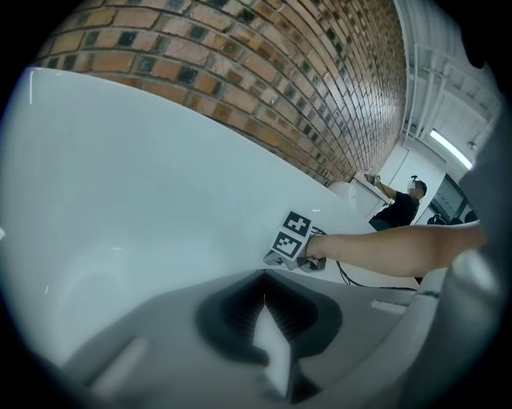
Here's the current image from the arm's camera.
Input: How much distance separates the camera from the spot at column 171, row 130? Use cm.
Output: 22.0
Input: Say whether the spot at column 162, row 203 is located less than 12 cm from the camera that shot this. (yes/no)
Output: No.
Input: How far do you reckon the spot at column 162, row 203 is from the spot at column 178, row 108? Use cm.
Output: 25.1
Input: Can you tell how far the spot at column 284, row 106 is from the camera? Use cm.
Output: 35.3
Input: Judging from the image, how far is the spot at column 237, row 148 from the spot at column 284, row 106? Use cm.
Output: 23.6
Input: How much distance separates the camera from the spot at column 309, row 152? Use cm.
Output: 57.0
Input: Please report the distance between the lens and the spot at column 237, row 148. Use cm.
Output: 33.9
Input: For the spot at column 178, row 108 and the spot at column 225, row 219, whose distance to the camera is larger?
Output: spot at column 225, row 219
